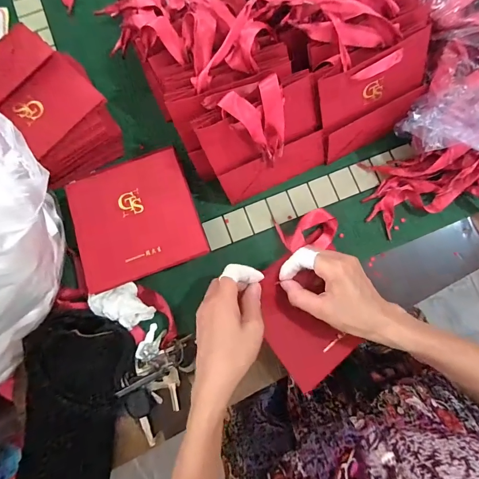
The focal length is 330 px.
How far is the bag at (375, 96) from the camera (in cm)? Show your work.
Edges: (429, 24), (327, 162)
Actual span: about 20.7 cm
Span in pixels = sqrt((429 - 327)^2 + (162 - 24)^2) = 172 px
Depth = focal length * actual span / span in pixels = 330 * 20.7 / 172 = 39.7 cm
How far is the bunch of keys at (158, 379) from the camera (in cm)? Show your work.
Edges: (192, 333), (146, 440)
Actual span: about 14.4 cm
Span in pixels = sqrt((192 - 146)^2 + (440 - 333)^2) = 116 px
Depth = focal length * actual span / span in pixels = 330 * 14.4 / 116 = 41.0 cm
